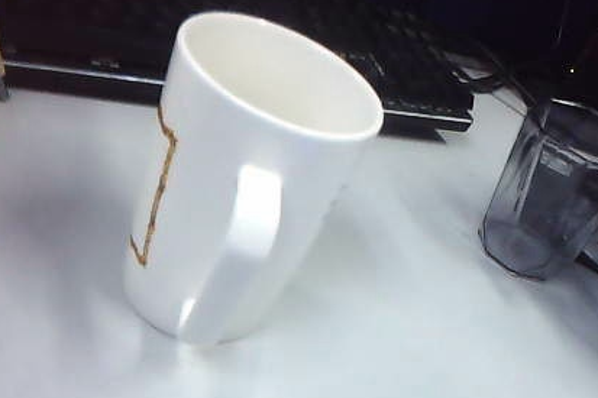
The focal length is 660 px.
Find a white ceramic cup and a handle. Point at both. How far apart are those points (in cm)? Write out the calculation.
White ceramic cup: at (268, 119), depth ≈ 21.9 cm
Handle: at (255, 213), depth ≈ 22.0 cm
Gap in the image plane ≈ 3.2 cm
Depth gap = 22.0 - 21.9 = 0.1 cm
Distance = √(gap in the image plane² + depth gap²) = √(3.2² + 0.1²) = 3.2 cm
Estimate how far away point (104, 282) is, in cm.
29.6
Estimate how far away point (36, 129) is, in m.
0.354
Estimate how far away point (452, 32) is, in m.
0.740
